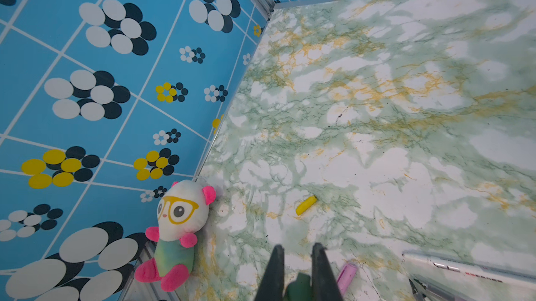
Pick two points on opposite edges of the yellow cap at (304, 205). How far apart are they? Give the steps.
True size ≈ 4.2 cm
Edge pixels: (296, 212), (316, 196)
Apparent size = √((316 - 296)² + (212 - 196)²) = 26 px
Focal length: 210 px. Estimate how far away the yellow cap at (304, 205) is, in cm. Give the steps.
Depth = focal length × true size / apparent size = 210 × 4.2 / 26 = 33.9 cm
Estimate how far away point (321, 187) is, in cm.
35.2
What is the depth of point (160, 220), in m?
0.420
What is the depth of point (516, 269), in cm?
21.5
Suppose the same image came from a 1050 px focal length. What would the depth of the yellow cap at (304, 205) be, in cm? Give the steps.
Depth = focal length × true size / apparent size = 1050 × 4.2 / 26 = 169.6 cm
